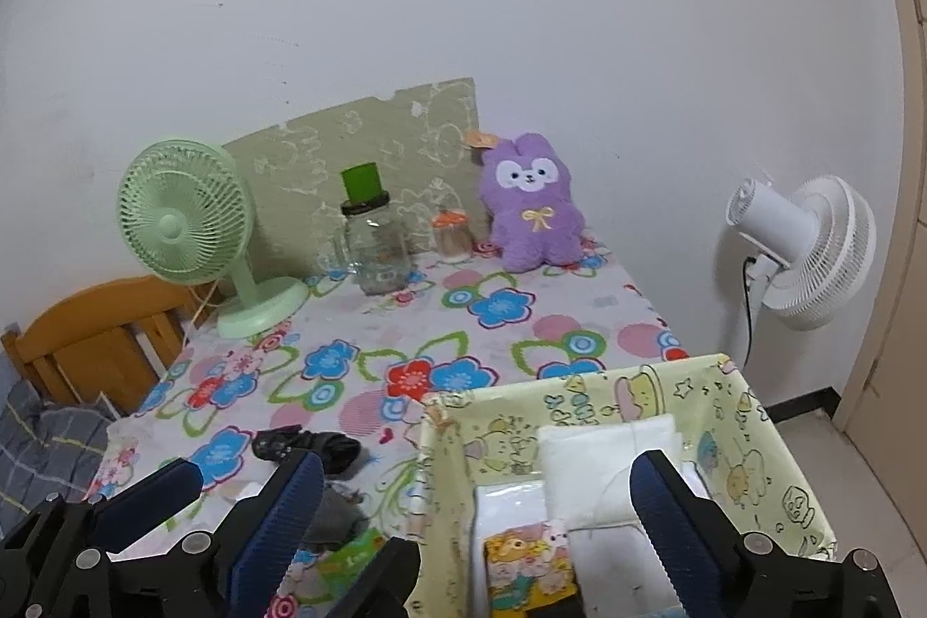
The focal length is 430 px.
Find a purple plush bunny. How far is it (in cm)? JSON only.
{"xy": [538, 226], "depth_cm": 56.9}
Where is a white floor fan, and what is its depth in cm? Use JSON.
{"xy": [818, 241], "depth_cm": 51.3}
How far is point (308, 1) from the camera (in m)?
0.47
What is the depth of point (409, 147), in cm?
63.4
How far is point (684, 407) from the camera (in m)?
0.26
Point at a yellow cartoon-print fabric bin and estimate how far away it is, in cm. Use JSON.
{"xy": [477, 434], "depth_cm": 26.6}
